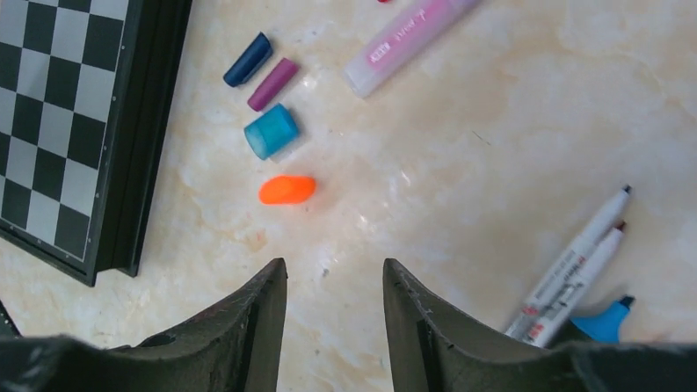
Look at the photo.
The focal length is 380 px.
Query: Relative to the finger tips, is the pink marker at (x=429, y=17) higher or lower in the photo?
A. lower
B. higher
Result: B
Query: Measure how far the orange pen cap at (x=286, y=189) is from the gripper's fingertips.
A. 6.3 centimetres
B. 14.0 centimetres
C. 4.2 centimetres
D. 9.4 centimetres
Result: D
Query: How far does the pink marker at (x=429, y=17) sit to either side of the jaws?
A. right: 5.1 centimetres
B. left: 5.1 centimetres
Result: A
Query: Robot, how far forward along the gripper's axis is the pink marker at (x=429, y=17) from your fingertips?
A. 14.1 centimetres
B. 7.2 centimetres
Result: A
